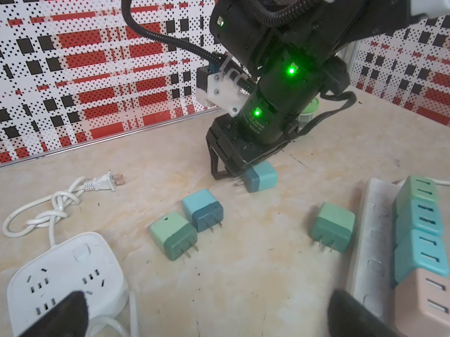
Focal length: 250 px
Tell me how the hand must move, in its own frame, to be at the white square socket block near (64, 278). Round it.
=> 14 cm to the left / 12 cm down / 11 cm forward
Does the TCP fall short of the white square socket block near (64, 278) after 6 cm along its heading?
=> Yes
